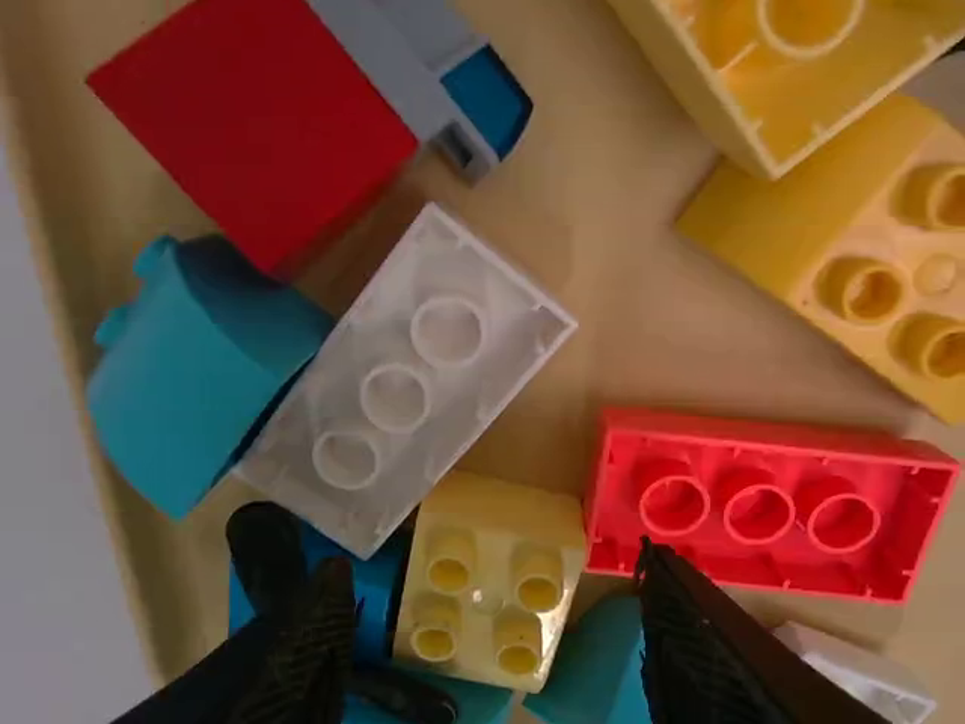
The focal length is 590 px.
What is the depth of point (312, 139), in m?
0.083
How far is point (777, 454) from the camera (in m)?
0.112
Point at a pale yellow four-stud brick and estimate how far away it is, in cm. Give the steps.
Location: (492, 582)
Edges: (467, 681), (513, 484)
Apparent size = √((513 − 467)² + (681 − 484)²) = 202 px
Physical size ≈ 4.1 cm
Distance = focal length × physical size ÷ apparent size = 590 × 4.1 ÷ 202 = 12.0 cm
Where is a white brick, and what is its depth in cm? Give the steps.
Location: (407, 377)
Edges: (327, 336), (472, 444)
Apparent size = √((472 − 327)² + (444 − 336)²) = 181 px
Physical size ≈ 3.3 cm
Distance = focal length × physical size ÷ apparent size = 590 × 3.3 ÷ 181 = 10.8 cm
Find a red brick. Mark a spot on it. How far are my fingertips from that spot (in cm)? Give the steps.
Where the fingertips would meet: at (498, 581), depth ≈ 9.5 cm
Red brick: at (756, 504), depth ≈ 11.6 cm
Ahead = object depth − fingertip depth = 11.6 − 9.5 = 2.1 cm
Right of the fingertips ≈ 5.1 cm
Down from the fingertips ≈ -0.7 cm
Straight-line distance = √(ahead² + right² + down²) = √(2.1² + 5.1² + (-0.7)²) = 5.6 cm
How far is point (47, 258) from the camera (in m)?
0.107
